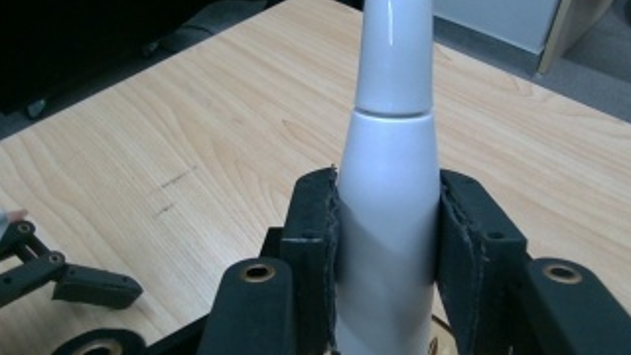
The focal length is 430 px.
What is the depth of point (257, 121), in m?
0.357
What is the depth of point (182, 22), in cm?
150.4
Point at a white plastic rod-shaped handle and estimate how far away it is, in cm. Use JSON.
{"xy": [389, 176], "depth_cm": 8.5}
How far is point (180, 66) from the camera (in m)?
0.415
